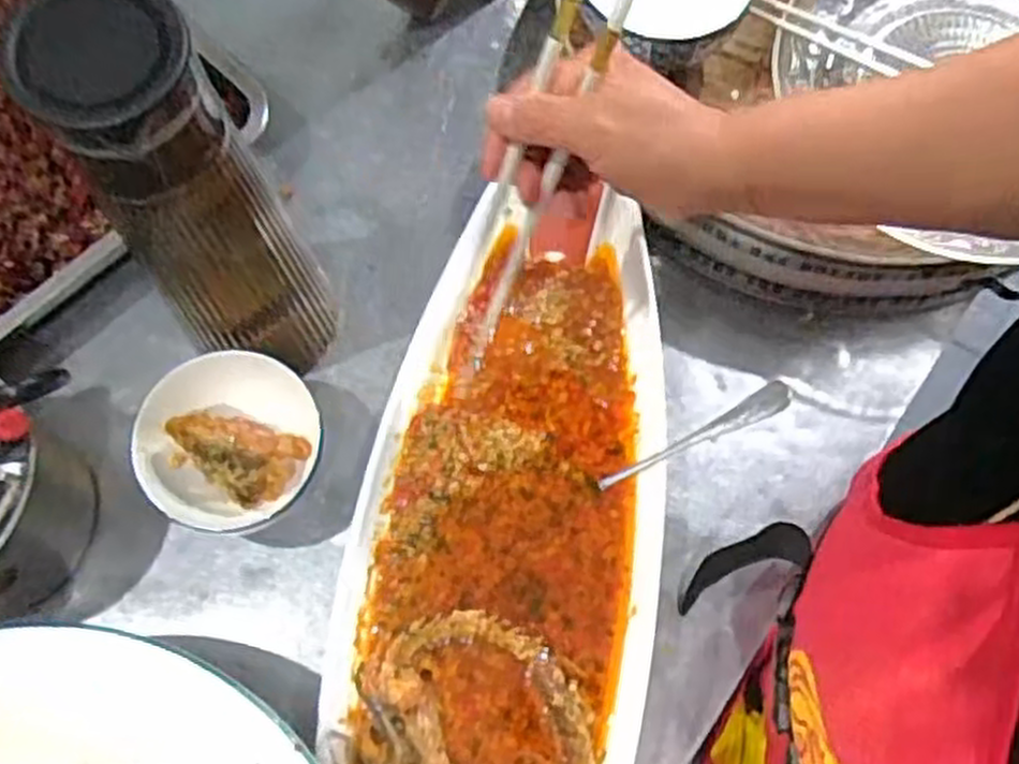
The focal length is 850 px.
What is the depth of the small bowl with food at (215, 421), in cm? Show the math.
Edges: (130, 439), (322, 439)
Real size ≈ 13.5 cm
Size in the image = 322 − 130 = 192 px
Distance = focal length × real size / size in the image = 850 × 13.5 / 192 = 59.8 cm
